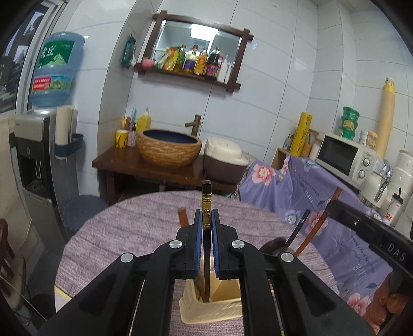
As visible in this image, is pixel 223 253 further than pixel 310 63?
No

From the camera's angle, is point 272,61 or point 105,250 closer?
point 105,250

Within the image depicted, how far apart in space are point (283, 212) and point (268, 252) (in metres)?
0.82

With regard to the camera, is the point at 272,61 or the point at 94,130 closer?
the point at 94,130

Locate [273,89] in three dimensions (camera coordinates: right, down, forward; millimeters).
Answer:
(540, -683, 1076)

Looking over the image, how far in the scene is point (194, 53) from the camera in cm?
85.0

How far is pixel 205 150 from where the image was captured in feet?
2.65

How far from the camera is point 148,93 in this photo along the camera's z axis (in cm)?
98.1

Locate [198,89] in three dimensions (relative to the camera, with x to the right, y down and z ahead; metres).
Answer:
(-0.058, -0.602, 1.025)

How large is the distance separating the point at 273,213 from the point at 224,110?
2.698ft

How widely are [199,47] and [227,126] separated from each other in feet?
2.11

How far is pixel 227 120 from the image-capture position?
3.773 ft

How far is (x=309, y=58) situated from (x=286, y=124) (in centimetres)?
76.5

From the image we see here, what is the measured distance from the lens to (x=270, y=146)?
128.1 cm

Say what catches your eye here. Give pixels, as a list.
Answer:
- cream basket [207,310]
- gold band [207,204]

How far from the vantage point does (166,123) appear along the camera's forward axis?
1093 mm

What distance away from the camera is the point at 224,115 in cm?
112.8

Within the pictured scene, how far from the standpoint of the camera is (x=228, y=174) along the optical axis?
0.78 meters
